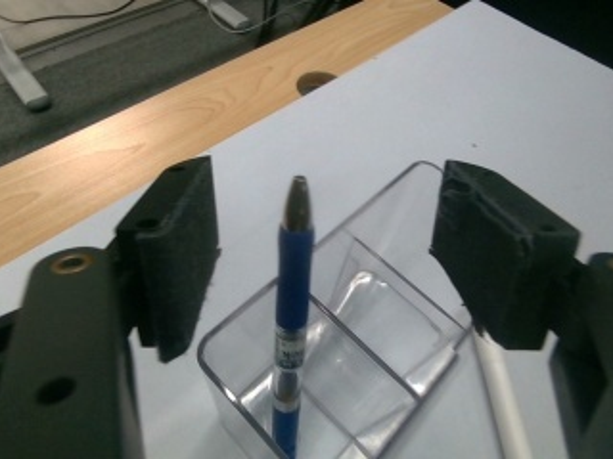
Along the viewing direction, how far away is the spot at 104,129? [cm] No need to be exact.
Approximately 34 cm.
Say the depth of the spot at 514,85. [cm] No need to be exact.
41 cm.
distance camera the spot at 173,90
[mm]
374 mm.
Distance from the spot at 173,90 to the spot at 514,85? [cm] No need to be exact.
roughly 33 cm
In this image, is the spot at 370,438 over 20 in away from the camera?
no
